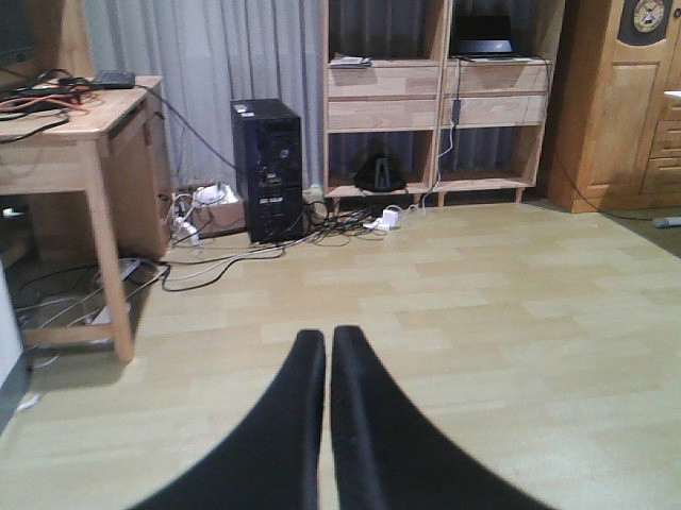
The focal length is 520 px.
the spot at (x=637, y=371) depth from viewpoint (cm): 158
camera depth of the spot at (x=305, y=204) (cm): 275
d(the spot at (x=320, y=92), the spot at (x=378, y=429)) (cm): 268
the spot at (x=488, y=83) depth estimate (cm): 262
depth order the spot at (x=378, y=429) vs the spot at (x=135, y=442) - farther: spot at (x=135, y=442)
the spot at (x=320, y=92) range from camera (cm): 265
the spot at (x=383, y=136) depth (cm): 300
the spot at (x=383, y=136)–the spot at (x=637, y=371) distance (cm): 182
